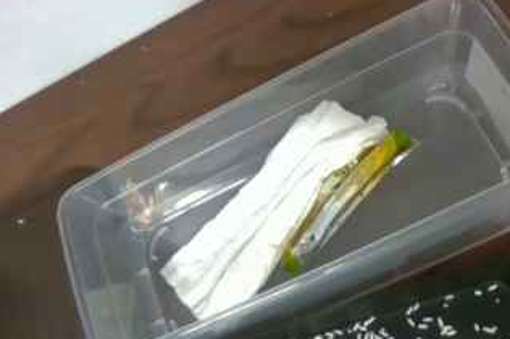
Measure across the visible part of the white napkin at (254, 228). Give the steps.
True size ≈ 19.4 cm
Endpoints: (187, 303), (356, 117)
Size in the image = √((356 − 187)² + (303 − 117)²) = 251 px
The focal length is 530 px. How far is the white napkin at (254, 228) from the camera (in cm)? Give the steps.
Depth = focal length × true size / size in the image = 530 × 19.4 / 251 = 41.0 cm
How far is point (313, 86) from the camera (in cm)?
36.2
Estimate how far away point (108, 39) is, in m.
0.520
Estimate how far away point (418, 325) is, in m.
0.373
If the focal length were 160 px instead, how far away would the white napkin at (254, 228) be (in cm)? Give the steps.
Depth = focal length × true size / size in the image = 160 × 19.4 / 251 = 12.4 cm
